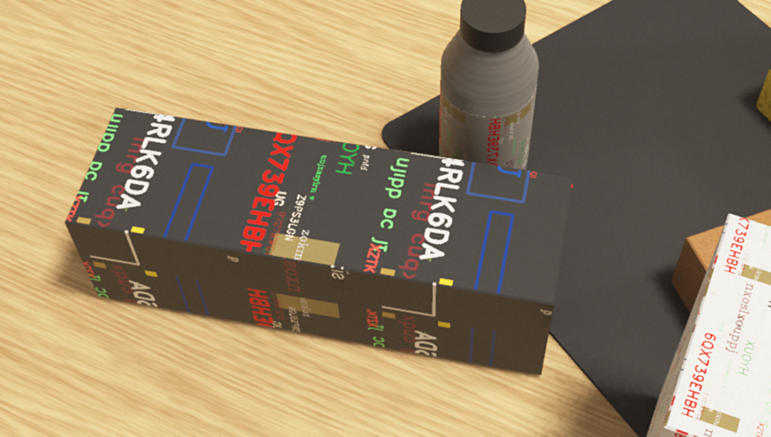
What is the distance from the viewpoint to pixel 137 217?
20.91 inches

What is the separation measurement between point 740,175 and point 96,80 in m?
0.36

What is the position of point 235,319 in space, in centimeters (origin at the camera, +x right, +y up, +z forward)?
(-7.4, -5.0, 57.5)

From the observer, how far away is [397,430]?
54.5 cm

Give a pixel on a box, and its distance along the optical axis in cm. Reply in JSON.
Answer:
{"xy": [325, 238], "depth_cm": 52.2}

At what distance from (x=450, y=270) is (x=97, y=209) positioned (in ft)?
0.54

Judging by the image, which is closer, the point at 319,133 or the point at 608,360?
the point at 608,360

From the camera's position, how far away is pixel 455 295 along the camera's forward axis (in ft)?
1.68

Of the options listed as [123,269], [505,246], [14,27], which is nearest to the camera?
[505,246]

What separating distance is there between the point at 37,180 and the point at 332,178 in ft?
0.62

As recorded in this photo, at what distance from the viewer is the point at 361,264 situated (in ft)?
1.68

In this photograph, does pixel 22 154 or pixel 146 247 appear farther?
pixel 22 154

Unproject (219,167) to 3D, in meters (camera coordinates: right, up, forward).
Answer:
(-0.078, 0.024, 0.546)

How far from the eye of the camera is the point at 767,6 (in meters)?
0.69

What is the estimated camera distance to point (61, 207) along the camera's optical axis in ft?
2.04

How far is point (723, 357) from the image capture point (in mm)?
388

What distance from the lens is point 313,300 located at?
542mm

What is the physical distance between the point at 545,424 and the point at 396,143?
18.0 centimetres
